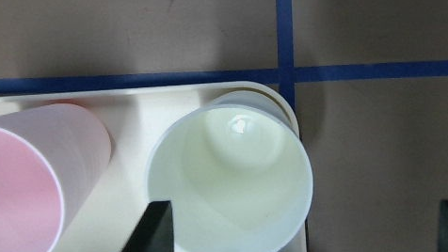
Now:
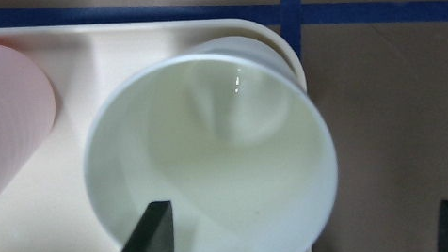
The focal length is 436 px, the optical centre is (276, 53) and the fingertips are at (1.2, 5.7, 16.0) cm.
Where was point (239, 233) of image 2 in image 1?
[249, 230]
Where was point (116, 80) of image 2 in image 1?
[156, 127]
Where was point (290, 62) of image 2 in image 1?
[285, 110]
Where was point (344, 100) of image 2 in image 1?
[329, 138]
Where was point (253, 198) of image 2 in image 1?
[256, 209]
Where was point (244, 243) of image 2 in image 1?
[252, 236]
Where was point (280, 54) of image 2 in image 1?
[277, 104]
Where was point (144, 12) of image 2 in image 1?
[177, 77]
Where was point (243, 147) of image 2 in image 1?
[251, 172]
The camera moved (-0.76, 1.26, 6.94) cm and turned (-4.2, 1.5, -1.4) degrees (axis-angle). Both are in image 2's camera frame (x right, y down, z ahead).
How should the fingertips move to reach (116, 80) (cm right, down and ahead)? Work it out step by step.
Same point in image 1: (156, 127)
Lens distortion: small
Corrected for the turn = (156, 127) rotated by (4.2, -1.5, 1.4) degrees = (143, 92)
Parallax in x = 143 - 116 = 27 px
Pixels from centre = 143 - 276 = -133 px
Depth = (focal length × move right - pixels from centre × move ahead) / parallax = (436 × (-0.76) - (-133) × 6.94) / 27 = (-331.36 - (-923.02)) / 27 = 591.66 / 27 = 21.9 cm
Right of the camera = (x - centre x) × depth / focal length = (116 - 276) × 21.9 / 436 = -8.0 cm
Down from the camera = (y - centre y) × depth / focal length = (80 - 53) × 21.9 / 436 = 1.4 cm
From the fingertips = (right, down, depth) - fingertips = (-8.0, 1.4, 21.9) - (1.2, 5.7, 16.0) = (-9.2, -4.3, 5.9) cm
Would closing now pinch that exact spot? no
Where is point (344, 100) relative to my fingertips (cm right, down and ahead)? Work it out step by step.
Same point in image 1: (329, 138)
Lens distortion: small
Corrected for the turn = (329, 138) rotated by (4.2, -1.5, 1.4) degrees = (315, 106)
Parallax in x = 315 - 344 = -29 px
Pixels from centre = 315 - 276 = 39 px
Depth = (focal length × move right - pixels from centre × move ahead) / parallax = (436 × (-0.76) - 39 × 6.94) / (-29) = (-331.36 - 270.66) / (-29) = -602.02 / (-29) = 20.8 cm
Right of the camera = (x - centre x) × depth / focal length = (344 - 276) × 20.8 / 436 = 3.2 cm
Down from the camera = (y - centre y) × depth / focal length = (100 - 53) × 20.8 / 436 = 2.2 cm
From the fingertips = (right, down, depth) - fingertips = (3.2, 2.2, 20.8) - (1.2, 5.7, 16.0) = (2.0, -3.5, 4.8) cm
Would closing now pinch that exact spot? no
